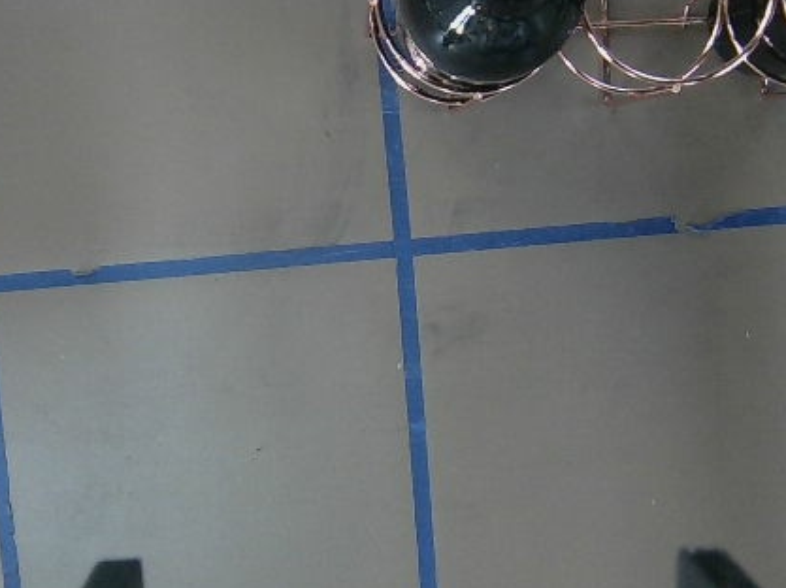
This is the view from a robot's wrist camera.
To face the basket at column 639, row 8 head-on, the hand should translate 152mm right and 162mm up.
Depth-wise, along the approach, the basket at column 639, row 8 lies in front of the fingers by 334mm.
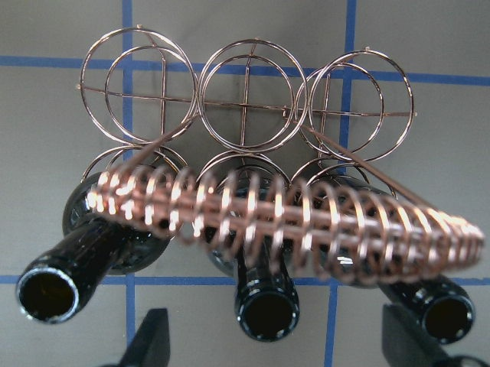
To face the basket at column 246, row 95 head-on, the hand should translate 13mm left and 131mm up.
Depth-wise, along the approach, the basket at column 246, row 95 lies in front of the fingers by 230mm.
